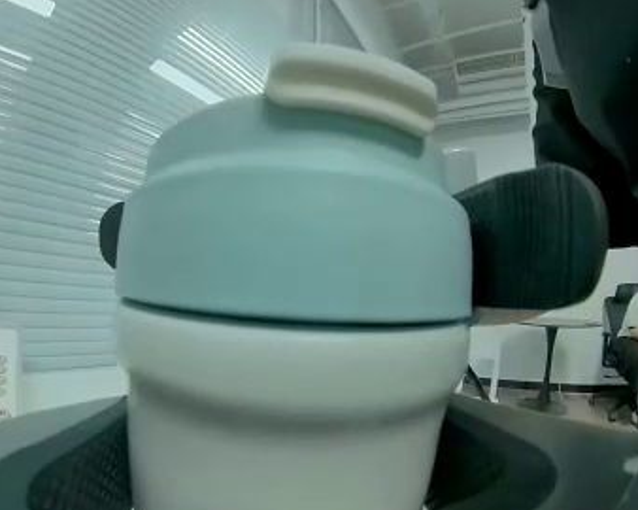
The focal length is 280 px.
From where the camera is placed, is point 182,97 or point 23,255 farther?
point 182,97

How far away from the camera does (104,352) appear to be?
373 millimetres

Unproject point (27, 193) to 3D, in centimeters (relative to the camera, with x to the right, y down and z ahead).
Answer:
(-41.4, -9.5, 27.9)

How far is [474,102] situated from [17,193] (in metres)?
3.270

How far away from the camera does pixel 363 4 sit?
5.427ft

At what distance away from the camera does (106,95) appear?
37.8cm

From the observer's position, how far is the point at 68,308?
1.080 feet

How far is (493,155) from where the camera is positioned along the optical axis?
2.755 meters

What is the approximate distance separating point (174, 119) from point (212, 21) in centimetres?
33.4

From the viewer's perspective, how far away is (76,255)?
344 millimetres

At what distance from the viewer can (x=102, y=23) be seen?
35.1cm

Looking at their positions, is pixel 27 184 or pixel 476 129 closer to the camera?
pixel 27 184

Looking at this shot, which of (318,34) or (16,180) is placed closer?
(16,180)

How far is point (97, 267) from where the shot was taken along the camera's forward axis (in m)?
0.374

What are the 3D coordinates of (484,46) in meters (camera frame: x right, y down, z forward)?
(1.640, -1.974, 2.267)

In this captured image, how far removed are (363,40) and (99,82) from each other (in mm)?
1686

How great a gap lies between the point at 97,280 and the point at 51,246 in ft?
0.296
